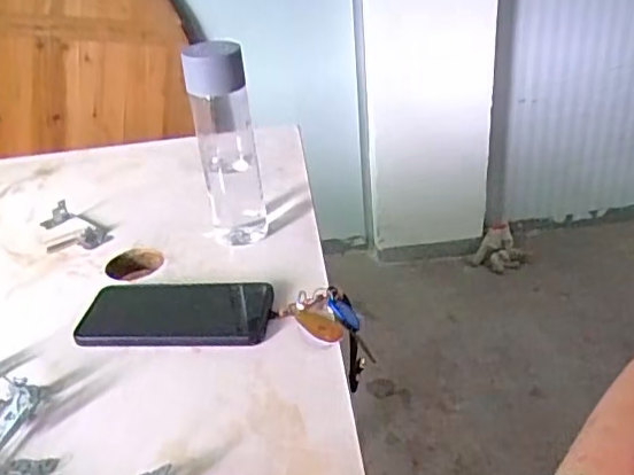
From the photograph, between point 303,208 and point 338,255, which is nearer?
point 303,208

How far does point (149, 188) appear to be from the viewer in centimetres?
80.2

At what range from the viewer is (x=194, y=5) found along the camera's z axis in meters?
1.659

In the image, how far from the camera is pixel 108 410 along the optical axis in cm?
47.5

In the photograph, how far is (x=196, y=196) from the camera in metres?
0.773

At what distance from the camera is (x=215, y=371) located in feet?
1.671

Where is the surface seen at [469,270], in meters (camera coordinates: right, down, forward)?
(0.409, 0.088, 1.726)

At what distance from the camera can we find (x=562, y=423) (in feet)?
4.275

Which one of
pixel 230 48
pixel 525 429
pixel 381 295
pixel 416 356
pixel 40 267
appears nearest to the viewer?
pixel 230 48

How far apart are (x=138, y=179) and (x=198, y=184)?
0.085 metres

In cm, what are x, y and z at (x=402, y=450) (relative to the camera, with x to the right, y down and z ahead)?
(17.2, 42.9, 129.3)

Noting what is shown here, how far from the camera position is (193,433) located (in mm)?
456

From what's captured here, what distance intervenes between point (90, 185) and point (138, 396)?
392 millimetres

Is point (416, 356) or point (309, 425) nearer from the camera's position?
point (309, 425)

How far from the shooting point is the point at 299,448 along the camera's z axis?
1.435ft

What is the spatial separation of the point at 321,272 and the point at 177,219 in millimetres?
206

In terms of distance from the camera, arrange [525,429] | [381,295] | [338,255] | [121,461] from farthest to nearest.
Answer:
1. [338,255]
2. [381,295]
3. [525,429]
4. [121,461]

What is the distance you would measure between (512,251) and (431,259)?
0.730 feet

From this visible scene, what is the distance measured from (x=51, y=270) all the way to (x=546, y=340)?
3.942ft

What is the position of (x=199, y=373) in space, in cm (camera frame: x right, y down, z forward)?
(-9.4, 10.8, 51.0)

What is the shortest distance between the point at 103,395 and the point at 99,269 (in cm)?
18.5

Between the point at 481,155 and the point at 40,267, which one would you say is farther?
the point at 481,155

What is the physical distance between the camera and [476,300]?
1671 mm
